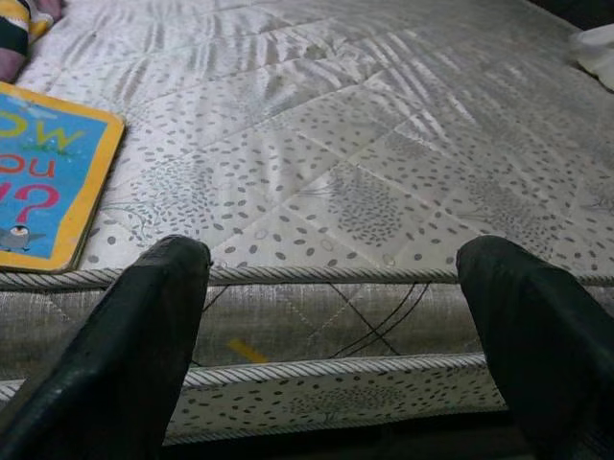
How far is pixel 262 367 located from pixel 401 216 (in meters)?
0.164

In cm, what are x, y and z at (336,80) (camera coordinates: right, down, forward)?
(3.8, -19.3, 51.6)

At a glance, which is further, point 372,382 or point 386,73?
point 386,73

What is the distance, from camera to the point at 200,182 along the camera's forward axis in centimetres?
31.3

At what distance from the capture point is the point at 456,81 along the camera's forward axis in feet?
1.964

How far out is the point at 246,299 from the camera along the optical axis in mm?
251

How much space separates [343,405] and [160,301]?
0.302 m

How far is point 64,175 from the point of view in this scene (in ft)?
0.916

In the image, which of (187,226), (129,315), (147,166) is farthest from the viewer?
(147,166)

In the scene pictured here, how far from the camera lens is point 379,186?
35.4 centimetres

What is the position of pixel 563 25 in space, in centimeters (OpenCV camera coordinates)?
(74.0, -58.1, 113.2)

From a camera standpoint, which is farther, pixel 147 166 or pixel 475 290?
pixel 147 166

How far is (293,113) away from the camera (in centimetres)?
42.4

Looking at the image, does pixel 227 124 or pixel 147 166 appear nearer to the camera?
pixel 147 166

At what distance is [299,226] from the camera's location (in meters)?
0.297

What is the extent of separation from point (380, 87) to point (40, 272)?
0.445m

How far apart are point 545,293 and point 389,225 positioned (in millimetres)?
250

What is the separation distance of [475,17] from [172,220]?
102.1 cm

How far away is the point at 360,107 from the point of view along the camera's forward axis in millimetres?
468

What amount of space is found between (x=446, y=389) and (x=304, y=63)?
1.422ft

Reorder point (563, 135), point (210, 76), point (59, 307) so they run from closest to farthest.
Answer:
point (59, 307) → point (210, 76) → point (563, 135)

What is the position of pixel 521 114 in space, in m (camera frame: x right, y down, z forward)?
(0.305, -0.159, 0.556)

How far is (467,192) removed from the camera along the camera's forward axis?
1.231 ft
